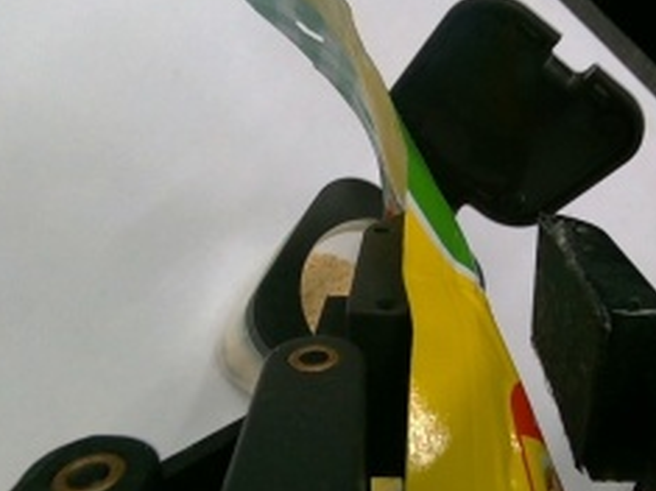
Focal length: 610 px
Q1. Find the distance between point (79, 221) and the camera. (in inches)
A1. 10.7 inches

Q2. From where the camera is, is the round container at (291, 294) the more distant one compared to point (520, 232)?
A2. No

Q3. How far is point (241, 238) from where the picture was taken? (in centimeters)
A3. 29.1 centimeters

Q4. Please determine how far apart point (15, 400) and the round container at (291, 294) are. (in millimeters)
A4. 119 millimeters

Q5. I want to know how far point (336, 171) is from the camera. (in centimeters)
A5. 31.8 centimeters

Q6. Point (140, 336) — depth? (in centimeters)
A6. 26.4 centimeters

